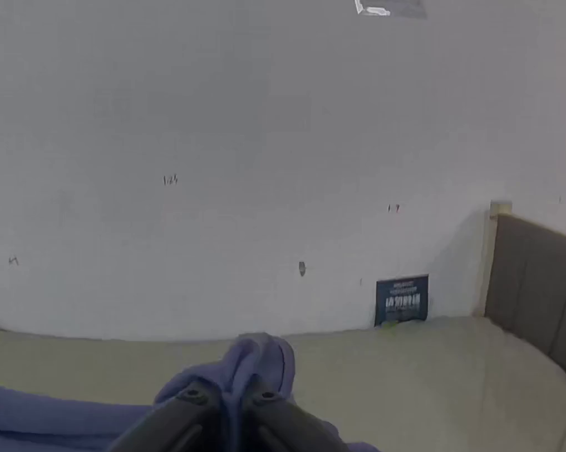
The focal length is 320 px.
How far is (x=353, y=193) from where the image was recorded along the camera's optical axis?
84.8 cm

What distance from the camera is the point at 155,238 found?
2.739 ft

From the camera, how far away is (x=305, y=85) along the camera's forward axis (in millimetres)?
781

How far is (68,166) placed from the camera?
2.540ft

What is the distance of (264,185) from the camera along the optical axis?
0.828 meters

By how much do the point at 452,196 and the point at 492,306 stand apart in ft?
1.136

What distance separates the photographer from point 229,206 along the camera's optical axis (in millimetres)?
833

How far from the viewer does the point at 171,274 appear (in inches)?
33.79

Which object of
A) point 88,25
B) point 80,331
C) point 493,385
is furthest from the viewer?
point 80,331

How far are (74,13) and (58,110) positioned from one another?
324 millimetres

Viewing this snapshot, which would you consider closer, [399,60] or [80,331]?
[399,60]

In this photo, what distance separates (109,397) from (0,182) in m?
0.801

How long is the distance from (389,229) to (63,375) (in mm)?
991

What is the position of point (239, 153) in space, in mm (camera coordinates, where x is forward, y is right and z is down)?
(806, -112, -189)

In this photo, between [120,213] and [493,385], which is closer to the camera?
[493,385]

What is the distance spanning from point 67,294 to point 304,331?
778mm

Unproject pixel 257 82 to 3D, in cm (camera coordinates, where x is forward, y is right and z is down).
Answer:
(77.0, -5.8, -37.6)

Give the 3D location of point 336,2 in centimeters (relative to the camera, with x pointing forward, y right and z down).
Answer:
(73.6, 16.9, -61.6)

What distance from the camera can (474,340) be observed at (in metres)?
0.722

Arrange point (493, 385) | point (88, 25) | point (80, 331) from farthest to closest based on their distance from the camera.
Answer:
1. point (80, 331)
2. point (88, 25)
3. point (493, 385)

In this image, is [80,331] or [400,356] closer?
[400,356]

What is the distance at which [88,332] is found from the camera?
2.879ft

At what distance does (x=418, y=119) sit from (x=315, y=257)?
0.488 metres
